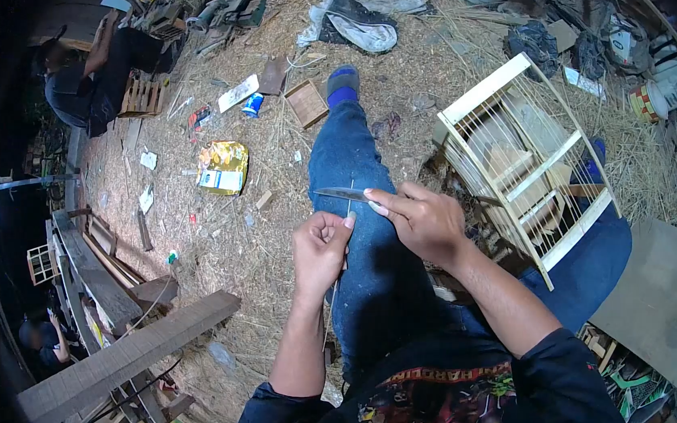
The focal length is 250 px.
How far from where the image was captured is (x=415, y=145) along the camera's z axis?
30.00 inches

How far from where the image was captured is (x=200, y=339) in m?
1.081

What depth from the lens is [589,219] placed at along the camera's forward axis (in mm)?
253

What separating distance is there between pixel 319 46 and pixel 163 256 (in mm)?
1309

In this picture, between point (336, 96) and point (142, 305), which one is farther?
point (142, 305)

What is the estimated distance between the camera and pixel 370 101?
79.1cm

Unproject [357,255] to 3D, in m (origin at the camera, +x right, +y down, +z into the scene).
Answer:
(0.028, 0.065, 0.365)

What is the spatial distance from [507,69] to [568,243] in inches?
11.91

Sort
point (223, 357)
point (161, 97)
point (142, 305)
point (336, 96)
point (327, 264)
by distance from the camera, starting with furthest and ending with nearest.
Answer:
point (161, 97), point (223, 357), point (142, 305), point (336, 96), point (327, 264)

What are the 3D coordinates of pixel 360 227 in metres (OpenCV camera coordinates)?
(0.032, 0.024, 0.359)

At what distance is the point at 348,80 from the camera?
0.739m

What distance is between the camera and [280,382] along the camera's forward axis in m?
0.322

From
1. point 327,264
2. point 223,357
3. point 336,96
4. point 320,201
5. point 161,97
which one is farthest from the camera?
point 161,97

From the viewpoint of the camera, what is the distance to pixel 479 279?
0.279 meters

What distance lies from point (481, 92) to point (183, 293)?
1412 mm

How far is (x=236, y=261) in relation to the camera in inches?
38.22

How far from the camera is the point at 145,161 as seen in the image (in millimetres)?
1175

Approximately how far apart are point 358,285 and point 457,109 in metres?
0.308

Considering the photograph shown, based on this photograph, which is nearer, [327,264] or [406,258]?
[327,264]

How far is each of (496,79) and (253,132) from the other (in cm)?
87.4

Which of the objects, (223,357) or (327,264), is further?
(223,357)

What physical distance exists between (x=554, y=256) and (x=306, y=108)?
33.48 inches

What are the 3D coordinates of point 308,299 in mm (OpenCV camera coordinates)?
(-42, 119, 323)
